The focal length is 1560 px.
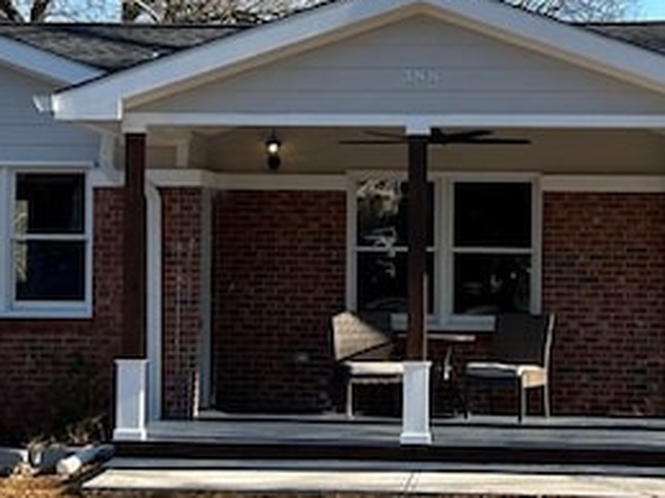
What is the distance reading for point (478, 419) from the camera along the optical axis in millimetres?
14231

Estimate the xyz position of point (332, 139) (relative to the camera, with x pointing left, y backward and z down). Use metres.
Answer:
(0.00, -15.05, -1.06)

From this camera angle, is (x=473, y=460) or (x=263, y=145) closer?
(x=473, y=460)

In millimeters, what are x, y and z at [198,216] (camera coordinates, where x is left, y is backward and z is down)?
(1249, -14614, -303)

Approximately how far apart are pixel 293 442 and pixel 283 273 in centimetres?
275

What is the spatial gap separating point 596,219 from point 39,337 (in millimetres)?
5366

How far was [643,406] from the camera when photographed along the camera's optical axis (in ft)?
48.3

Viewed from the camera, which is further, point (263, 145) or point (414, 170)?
point (263, 145)

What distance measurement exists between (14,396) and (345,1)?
513 centimetres

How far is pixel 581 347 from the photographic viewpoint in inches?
581

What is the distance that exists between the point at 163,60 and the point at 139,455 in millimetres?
3256

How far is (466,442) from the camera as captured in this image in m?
12.7

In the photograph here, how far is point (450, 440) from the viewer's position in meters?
12.8

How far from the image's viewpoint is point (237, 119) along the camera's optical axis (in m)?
12.7

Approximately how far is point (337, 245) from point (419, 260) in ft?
9.95

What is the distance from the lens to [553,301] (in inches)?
582

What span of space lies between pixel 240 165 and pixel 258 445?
350 cm

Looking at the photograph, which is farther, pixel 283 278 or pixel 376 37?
pixel 283 278

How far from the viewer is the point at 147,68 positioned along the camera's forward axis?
41.1 feet

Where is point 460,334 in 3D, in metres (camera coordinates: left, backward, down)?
(-1.23, -14.92, 0.82)

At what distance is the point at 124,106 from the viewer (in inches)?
503
